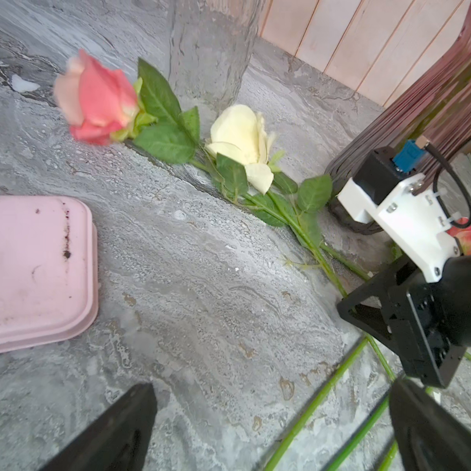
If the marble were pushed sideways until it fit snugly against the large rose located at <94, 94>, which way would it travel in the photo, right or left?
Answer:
left
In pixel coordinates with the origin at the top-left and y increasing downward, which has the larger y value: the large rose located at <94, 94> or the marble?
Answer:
the marble
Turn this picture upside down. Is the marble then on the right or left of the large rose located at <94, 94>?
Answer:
left
